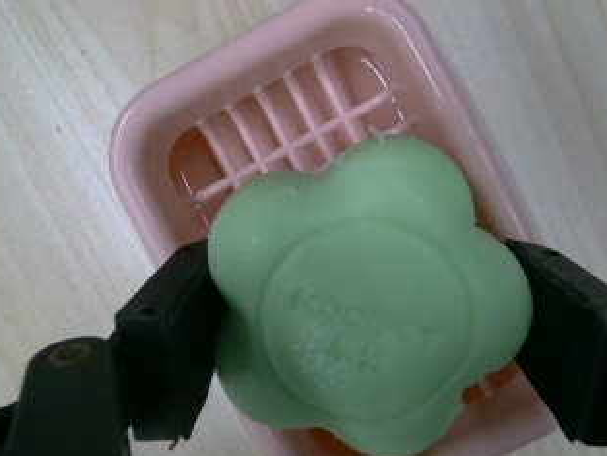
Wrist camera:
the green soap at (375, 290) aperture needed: 5 cm
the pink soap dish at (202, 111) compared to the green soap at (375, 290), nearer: The green soap
